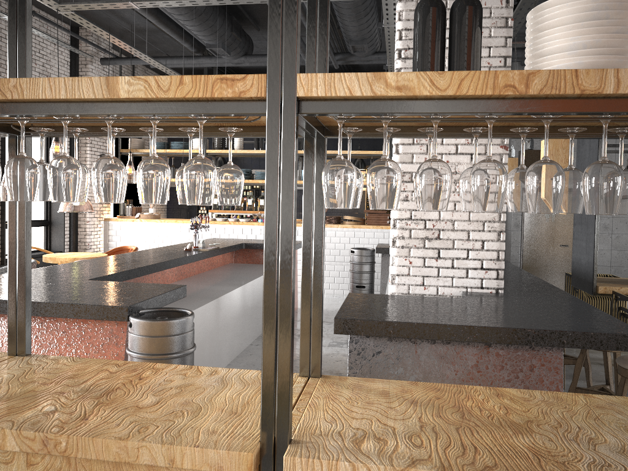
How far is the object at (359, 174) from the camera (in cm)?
184.5
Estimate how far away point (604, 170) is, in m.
1.401
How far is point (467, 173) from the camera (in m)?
1.730
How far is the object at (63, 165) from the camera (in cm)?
169.7
